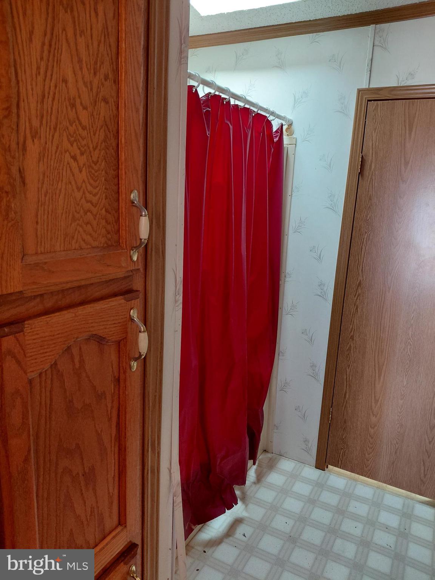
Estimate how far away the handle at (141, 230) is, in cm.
71.8
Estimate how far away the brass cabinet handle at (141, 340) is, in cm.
75.7
